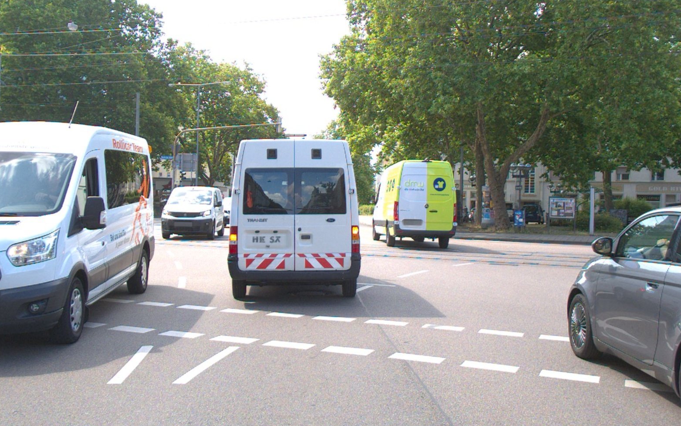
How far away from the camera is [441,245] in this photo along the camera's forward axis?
2379 cm

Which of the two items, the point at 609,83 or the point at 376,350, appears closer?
the point at 376,350

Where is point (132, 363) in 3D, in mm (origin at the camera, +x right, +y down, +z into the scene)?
(-1979, 1366, 6657)

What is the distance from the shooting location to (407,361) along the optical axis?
21.5 feet

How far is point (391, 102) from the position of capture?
42.9 meters

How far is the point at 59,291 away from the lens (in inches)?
282

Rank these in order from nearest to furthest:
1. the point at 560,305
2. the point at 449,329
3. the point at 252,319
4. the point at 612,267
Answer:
1. the point at 612,267
2. the point at 449,329
3. the point at 252,319
4. the point at 560,305

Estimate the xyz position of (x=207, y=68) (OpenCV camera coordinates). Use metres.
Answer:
(-15.09, -15.65, 79.42)

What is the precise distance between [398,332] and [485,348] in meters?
1.17

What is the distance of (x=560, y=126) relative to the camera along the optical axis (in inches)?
1925

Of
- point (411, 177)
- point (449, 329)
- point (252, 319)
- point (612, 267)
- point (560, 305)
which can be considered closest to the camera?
point (612, 267)

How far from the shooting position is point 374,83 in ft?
131

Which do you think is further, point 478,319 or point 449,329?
point 478,319

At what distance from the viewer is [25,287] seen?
6.98 m

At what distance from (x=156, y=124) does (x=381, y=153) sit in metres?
22.5

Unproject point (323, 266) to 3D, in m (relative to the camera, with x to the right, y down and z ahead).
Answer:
(-0.25, 0.72, 10.01)

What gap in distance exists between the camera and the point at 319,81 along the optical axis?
42.9 meters

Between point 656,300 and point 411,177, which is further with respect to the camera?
point 411,177

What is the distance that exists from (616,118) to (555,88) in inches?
131

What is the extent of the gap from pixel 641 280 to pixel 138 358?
463 cm

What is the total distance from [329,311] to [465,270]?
20.1 ft

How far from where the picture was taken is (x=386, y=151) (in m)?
69.0

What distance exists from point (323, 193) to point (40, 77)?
51041 mm
